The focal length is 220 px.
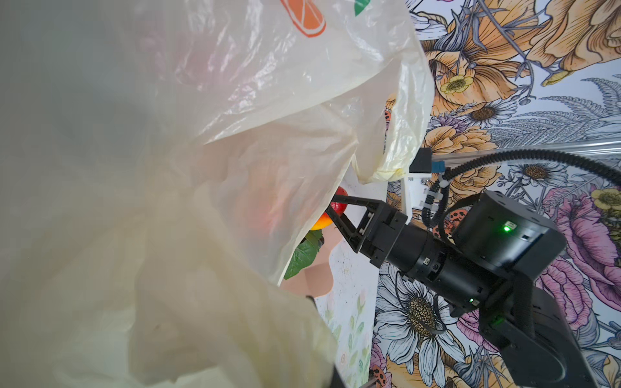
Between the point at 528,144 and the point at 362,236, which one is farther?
the point at 528,144

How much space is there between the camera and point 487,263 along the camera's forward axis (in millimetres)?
218

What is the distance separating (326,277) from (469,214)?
26.3 centimetres

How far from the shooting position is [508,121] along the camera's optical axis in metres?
0.617

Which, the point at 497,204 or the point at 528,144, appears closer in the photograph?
the point at 497,204

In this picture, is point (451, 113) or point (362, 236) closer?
point (362, 236)

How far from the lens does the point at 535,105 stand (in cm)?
55.6

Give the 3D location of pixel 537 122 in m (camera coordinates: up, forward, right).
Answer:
(0.166, 0.601, 0.648)

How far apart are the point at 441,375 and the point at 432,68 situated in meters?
0.807

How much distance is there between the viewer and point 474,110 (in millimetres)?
611

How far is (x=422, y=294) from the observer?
0.740 metres

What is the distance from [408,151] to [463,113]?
0.534 meters

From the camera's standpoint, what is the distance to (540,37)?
42.1 centimetres

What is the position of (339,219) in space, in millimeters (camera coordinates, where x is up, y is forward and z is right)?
(-40, 290, 49)

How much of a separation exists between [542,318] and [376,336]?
692 millimetres

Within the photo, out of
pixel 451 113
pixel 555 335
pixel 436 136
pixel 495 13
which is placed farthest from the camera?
pixel 436 136

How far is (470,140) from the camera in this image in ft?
2.384

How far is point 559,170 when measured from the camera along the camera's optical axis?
25.68 inches

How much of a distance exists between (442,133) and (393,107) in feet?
2.086

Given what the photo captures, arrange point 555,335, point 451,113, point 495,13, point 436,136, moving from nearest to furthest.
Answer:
1. point 555,335
2. point 495,13
3. point 451,113
4. point 436,136

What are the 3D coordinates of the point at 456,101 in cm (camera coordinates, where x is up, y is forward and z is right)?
(21.8, 59.4, 41.9)

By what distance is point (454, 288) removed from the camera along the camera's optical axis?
24.2 centimetres

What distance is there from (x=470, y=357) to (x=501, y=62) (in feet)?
2.391
